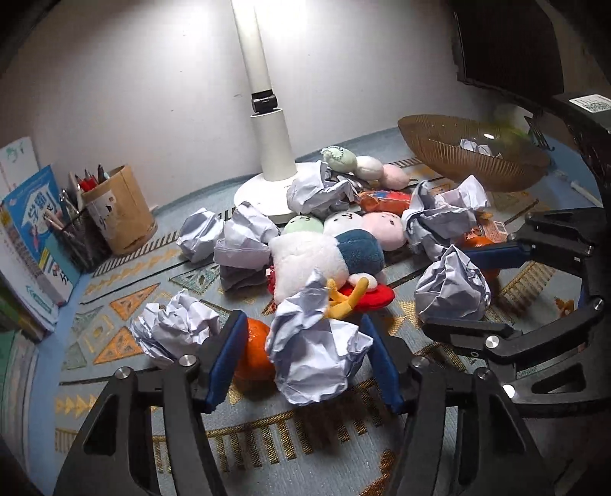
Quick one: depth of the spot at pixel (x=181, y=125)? 29.3 centimeters
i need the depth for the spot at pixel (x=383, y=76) 32.9 centimeters
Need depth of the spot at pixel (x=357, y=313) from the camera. 15.0 centimeters
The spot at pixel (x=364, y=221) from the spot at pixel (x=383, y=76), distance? 35.1 centimeters
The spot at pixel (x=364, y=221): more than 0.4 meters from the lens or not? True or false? false
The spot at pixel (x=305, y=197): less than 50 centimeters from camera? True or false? true
